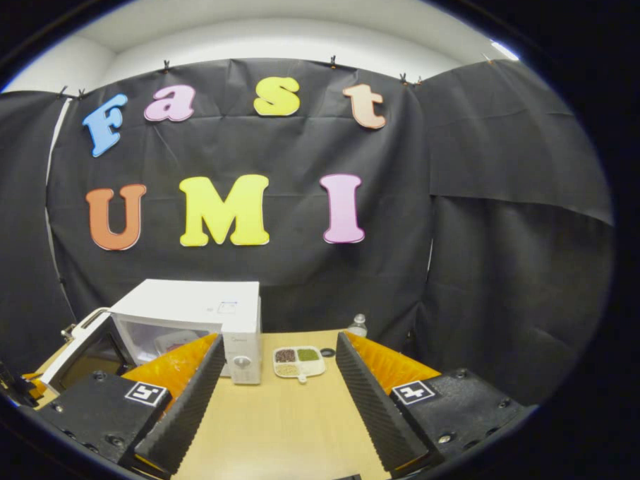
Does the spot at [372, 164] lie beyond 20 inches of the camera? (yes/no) yes
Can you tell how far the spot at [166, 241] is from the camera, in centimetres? ~75.3 centimetres
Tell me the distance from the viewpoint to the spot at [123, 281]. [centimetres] ~66.1 centimetres
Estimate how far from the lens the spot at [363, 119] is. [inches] ~33.7 inches
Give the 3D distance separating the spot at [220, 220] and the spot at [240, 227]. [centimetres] ~8.8 centimetres
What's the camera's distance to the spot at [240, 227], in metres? ~0.831 metres
